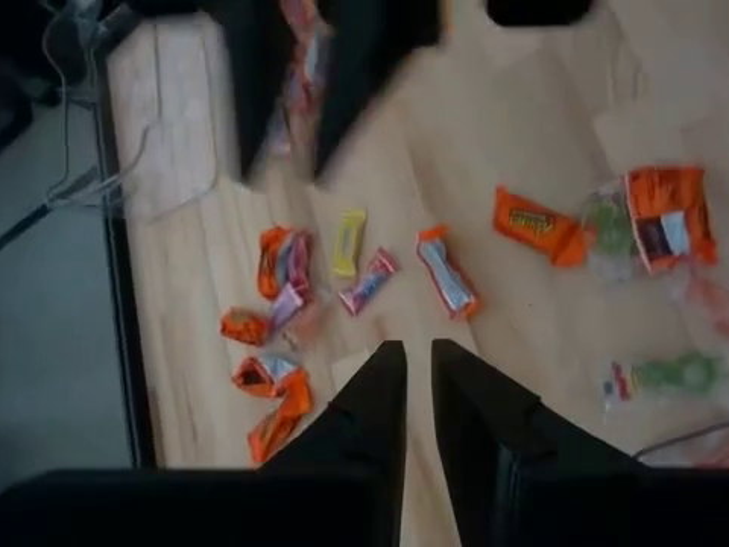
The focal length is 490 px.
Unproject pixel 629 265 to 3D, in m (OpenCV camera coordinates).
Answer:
(0.182, -0.006, 0.336)

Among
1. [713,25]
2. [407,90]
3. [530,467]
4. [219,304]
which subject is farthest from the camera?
[219,304]

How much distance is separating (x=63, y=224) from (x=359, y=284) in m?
2.269

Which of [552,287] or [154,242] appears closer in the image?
[552,287]

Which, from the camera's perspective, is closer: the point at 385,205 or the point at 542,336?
the point at 542,336

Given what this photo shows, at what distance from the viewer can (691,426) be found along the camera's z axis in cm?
30.7

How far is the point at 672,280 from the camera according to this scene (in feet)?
1.053

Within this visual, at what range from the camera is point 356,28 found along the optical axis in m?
0.148

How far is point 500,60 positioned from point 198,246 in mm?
366

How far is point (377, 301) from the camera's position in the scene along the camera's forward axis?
0.432 meters

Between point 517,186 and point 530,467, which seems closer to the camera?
point 530,467

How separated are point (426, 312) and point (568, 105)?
0.195 metres

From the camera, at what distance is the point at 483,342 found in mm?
381

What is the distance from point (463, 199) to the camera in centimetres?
40.6

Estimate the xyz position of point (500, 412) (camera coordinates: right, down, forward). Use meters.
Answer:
(0.020, 0.020, 0.071)

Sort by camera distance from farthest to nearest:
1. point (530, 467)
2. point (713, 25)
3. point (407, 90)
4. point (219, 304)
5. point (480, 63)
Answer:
point (219, 304) → point (407, 90) → point (480, 63) → point (713, 25) → point (530, 467)

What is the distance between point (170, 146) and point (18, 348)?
220.2cm

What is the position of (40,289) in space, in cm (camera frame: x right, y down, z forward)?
(-149.0, 7.3, 224.4)

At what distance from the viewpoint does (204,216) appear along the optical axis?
55.7 cm

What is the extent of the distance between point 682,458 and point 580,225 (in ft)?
0.538

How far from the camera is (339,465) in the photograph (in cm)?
5.7

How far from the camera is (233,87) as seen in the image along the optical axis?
159 millimetres

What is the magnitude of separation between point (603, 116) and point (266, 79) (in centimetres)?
28.8
